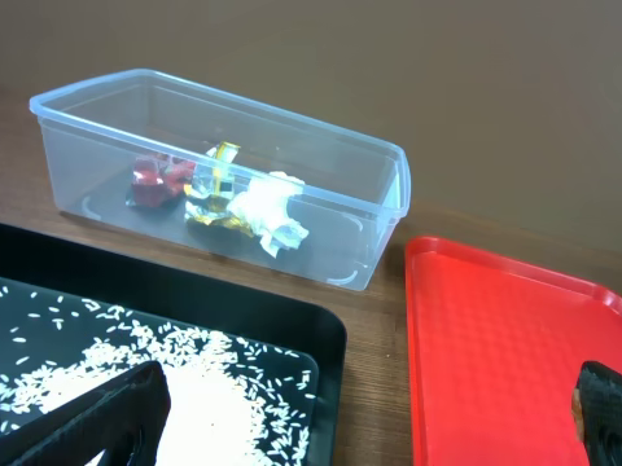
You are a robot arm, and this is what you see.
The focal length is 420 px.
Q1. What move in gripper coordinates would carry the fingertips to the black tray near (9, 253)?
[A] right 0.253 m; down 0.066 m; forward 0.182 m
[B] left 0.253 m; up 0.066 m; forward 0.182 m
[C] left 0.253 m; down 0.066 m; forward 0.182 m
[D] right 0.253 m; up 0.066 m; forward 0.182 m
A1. C

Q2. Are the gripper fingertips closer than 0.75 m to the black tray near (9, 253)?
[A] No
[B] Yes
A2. B

